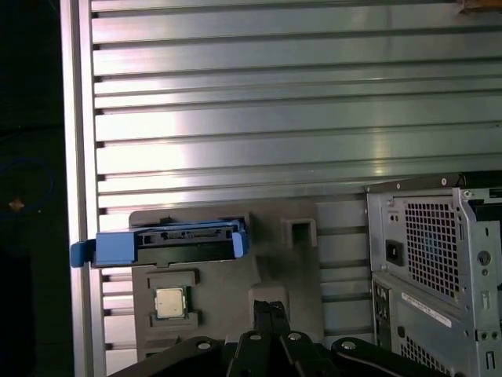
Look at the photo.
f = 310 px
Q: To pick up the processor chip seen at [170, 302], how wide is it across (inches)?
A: 1.3 inches
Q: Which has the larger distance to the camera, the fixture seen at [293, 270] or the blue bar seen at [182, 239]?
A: The fixture
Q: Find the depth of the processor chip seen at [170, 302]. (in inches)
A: 13.6 inches
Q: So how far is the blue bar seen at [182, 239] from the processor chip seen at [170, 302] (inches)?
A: 6.5 inches
